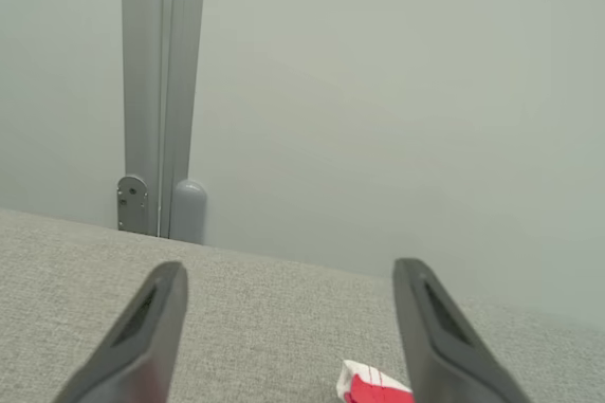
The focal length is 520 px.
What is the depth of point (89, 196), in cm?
63.4
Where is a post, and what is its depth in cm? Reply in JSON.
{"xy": [159, 44], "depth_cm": 52.7}
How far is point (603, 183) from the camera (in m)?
0.557
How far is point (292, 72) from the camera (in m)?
0.528
